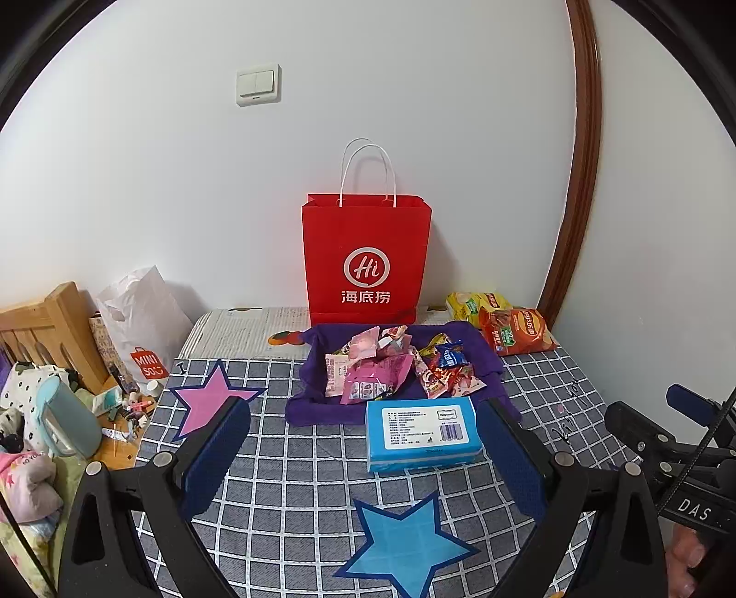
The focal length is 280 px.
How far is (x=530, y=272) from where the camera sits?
2.319 feet

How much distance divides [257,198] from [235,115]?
0.19m

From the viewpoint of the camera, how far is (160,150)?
412 millimetres

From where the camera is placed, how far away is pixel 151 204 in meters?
0.48

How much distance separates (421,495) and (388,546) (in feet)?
0.28

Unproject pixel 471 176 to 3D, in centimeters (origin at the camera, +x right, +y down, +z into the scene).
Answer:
(24.4, -32.1, 54.3)

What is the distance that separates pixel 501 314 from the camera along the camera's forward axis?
1.840 ft

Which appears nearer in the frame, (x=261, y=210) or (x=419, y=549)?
(x=419, y=549)

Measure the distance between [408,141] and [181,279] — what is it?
2.016ft

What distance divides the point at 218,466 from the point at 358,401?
371 mm

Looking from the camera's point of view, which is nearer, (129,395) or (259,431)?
(259,431)

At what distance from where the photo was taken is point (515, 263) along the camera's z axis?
0.69 m

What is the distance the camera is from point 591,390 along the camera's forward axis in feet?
1.49

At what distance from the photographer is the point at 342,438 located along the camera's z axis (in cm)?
39.3

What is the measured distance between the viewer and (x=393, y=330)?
470 millimetres

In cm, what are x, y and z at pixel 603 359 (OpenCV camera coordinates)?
(63.6, 10.5, 54.0)

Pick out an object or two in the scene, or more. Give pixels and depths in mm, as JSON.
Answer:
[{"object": "red paper bag", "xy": [366, 262], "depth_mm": 506}, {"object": "white Miniso bag", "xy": [143, 327], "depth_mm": 476}, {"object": "purple cloth", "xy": [483, 348], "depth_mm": 515}, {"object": "grey checked tablecloth", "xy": [285, 483], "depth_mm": 324}, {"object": "blue star", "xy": [400, 546], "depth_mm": 255}, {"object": "blue tissue box", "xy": [423, 433], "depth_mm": 342}]

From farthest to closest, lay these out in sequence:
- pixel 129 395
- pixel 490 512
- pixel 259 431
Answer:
1. pixel 129 395
2. pixel 259 431
3. pixel 490 512
